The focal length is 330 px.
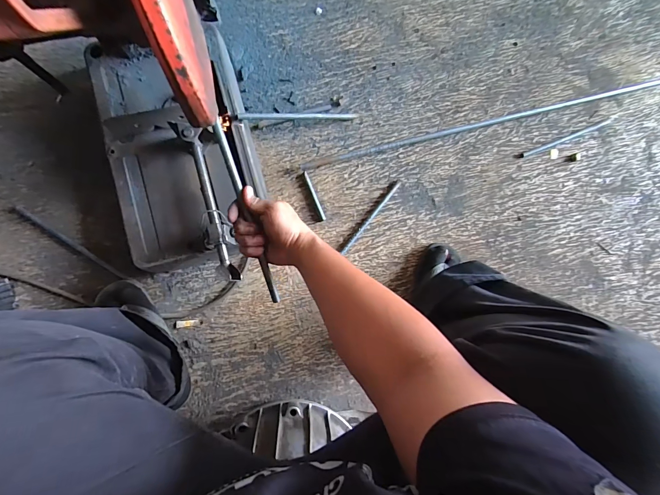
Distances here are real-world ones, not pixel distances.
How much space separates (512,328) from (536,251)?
0.52 m

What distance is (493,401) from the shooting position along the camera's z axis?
9.35 inches

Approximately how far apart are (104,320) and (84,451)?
22.5 centimetres

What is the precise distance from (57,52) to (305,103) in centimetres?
51.9

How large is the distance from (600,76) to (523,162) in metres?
0.31

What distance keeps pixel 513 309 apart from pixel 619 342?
0.402 ft

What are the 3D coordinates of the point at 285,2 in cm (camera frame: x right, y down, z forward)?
(-10.1, -55.4, 74.7)

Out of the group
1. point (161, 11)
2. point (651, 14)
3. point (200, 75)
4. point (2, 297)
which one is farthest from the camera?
point (651, 14)

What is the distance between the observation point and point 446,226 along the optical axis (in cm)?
73.1

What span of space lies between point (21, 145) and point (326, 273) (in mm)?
680

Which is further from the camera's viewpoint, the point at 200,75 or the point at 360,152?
the point at 360,152

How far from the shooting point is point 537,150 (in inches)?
30.27

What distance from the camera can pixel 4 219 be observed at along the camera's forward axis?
2.064ft

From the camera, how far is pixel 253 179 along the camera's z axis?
63.0cm

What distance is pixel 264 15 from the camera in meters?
0.74

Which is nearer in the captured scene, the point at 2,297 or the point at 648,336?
the point at 2,297

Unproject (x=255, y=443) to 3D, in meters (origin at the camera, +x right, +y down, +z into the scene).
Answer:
(-0.124, 0.326, 0.551)

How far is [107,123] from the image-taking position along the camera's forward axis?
59.7cm

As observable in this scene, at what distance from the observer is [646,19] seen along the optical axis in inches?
33.23

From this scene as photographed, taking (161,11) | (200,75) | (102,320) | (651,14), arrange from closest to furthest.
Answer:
1. (161,11)
2. (200,75)
3. (102,320)
4. (651,14)

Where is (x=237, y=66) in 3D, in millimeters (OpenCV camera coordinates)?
(-199, -390, 713)

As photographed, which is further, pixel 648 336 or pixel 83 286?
pixel 648 336

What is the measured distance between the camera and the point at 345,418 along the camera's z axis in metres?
0.66
